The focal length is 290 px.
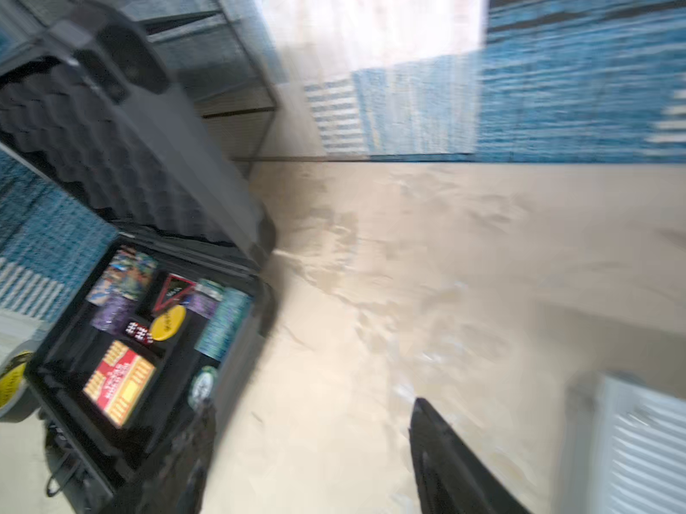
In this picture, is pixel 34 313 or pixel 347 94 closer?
pixel 347 94

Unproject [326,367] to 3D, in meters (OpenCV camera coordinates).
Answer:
(-0.018, 0.103, 0.290)

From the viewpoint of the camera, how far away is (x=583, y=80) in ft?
0.895

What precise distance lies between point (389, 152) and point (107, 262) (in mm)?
445

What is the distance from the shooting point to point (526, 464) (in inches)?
8.52

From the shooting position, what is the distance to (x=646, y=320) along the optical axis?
241mm

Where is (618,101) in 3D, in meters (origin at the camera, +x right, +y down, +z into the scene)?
(0.237, -0.126, 0.278)

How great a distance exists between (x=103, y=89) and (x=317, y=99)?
0.268 metres

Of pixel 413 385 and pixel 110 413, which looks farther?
pixel 110 413

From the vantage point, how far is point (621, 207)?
0.936 feet

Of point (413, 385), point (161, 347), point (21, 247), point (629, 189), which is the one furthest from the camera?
point (21, 247)

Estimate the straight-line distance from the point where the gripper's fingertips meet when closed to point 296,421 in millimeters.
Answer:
206

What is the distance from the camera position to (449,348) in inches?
10.47

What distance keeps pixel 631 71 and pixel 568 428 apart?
0.868 ft

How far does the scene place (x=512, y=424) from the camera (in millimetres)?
229

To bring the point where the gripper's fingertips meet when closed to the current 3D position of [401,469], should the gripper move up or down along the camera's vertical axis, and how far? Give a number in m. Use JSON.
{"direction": "down", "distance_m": 0.107}

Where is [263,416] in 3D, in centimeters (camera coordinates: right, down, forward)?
(-8.0, 15.0, 28.3)

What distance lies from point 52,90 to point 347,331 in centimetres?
31.0

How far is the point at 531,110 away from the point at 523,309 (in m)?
0.184

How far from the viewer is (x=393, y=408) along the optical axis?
257 mm

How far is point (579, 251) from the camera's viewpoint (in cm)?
27.6

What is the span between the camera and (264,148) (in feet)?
1.533

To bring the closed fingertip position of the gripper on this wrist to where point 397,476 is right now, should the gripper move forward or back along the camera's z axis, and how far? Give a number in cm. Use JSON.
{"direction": "forward", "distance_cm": 14.0}

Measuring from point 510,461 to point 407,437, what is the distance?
7.0 cm

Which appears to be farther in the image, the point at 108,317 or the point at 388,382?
the point at 108,317

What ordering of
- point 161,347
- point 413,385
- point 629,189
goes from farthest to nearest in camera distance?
point 161,347 → point 629,189 → point 413,385

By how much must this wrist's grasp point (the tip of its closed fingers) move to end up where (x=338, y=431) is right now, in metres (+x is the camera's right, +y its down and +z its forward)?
(0.004, 0.096, 0.165)
